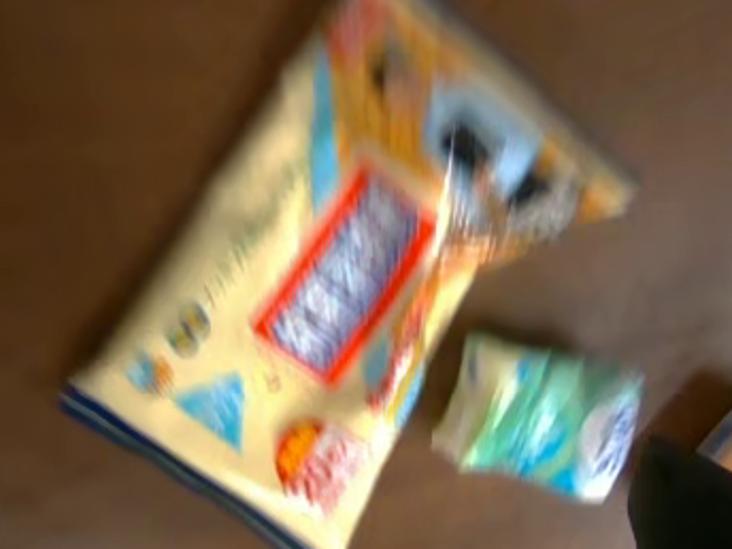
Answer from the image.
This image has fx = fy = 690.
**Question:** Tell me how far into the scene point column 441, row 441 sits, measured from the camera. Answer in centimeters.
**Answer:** Close to 31.9 cm.

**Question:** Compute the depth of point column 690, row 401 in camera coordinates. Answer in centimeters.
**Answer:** 33.2 cm or so.

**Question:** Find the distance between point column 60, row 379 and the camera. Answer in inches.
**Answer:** Roughly 12.0 in from the viewpoint.

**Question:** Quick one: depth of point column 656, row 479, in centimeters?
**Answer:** Close to 9.4 cm.

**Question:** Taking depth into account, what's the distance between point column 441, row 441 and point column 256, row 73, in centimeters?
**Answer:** About 18.3 cm, straight-line.

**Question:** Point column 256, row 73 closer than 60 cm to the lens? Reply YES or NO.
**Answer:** YES.

